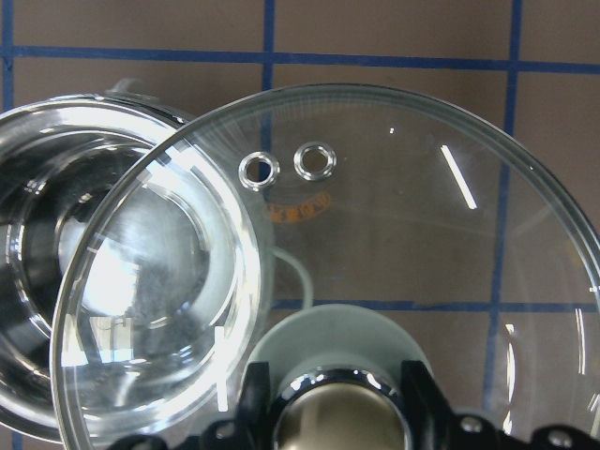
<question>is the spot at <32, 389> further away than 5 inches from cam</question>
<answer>Yes</answer>
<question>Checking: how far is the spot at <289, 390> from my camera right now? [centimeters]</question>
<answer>13.1 centimeters from the camera.</answer>
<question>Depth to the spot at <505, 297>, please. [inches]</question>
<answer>Somewhere near 15.6 inches.</answer>
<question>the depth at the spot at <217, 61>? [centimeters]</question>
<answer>About 40.2 centimeters from the camera.</answer>
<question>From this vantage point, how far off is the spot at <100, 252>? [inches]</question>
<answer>About 7.6 inches.</answer>
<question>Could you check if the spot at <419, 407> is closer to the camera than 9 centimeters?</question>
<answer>No</answer>
